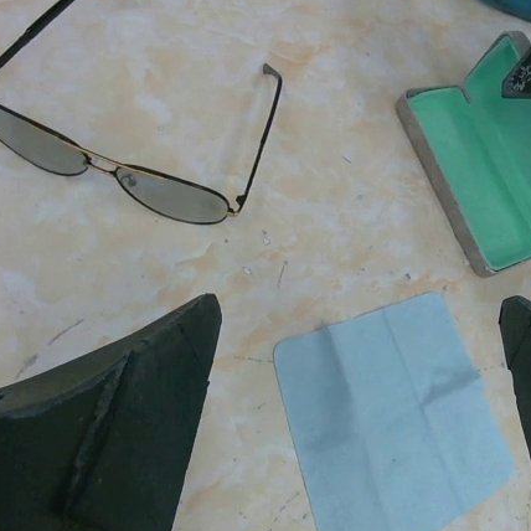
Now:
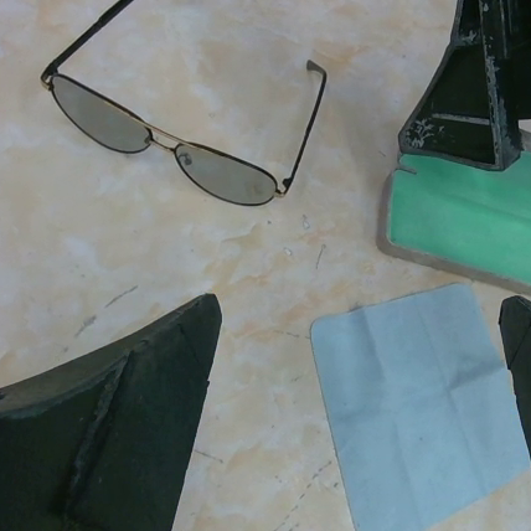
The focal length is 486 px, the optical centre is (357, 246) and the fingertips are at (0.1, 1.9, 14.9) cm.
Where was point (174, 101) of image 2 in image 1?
[119, 115]
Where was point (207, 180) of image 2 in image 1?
[156, 200]
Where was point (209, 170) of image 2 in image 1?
[157, 189]
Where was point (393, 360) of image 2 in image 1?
[362, 379]
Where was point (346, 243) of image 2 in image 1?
[310, 258]
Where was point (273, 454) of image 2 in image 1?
[236, 489]
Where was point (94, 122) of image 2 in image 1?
[29, 144]
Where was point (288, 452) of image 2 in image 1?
[252, 485]
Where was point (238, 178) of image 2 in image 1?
[190, 195]
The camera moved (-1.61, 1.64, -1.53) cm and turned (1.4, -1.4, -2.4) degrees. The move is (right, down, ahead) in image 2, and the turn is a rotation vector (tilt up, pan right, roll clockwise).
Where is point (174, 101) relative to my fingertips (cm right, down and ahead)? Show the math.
Match in image 1: (119, 115)
Lens distortion: small
With the camera's turn undone = (119, 115) rotated by (-1.4, 1.4, 2.4) degrees = (140, 120)
Disparity in x = 140 - 174 = -34 px
Pixels from centre = 140 - 357 = -217 px
Depth = (focal length · move right - pixels from centre · move ahead) / disparity = (486 · (-1.61) - (-217) · (-1.53)) / (-34) = (-782.46 - 332.01) / (-34) = -1114.47 / (-34) = 32.8 cm
Right of the camera = (x - centre x) · depth / focal length = (174 - 357) · 32.8 / 486 = -12.4 cm
Down from the camera = (y - centre y) · depth / focal length = (101 - 246) · 32.8 / 486 = -9.8 cm
Offset = (right, down, depth) - fingertips = (-12.4, -9.8, 32.8) - (0.1, 1.9, 14.9) = (-12.5, -11.7, 17.9) cm
Is that point where the fingertips would close? no
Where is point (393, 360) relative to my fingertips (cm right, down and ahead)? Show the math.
Match in image 1: (362, 379)
Lens distortion: small
With the camera's turn undone = (362, 379) rotated by (-1.4, 1.4, 2.4) degrees = (368, 392)
Disparity in y = 392 - 360 = 32 px
Pixels from centre = 392 - 246 = 146 px
Depth = (focal length · move down - pixels from centre · move ahead) / disparity = (486 · 1.64 - 146 · (-1.53)) / 32 = (797.04 - (-223.38)) / 32 = 1020.42 / 32 = 31.9 cm
Right of the camera = (x - centre x) · depth / focal length = (393 - 357) · 31.9 / 486 = 2.4 cm
Down from the camera = (y - centre y) · depth / focal length = (360 - 246) · 31.9 / 486 = 7.5 cm
Offset = (right, down, depth) - fingertips = (2.4, 7.5, 31.9) - (0.1, 1.9, 14.9) = (2.3, 5.6, 17.0) cm
Is that point where the fingertips would close? no
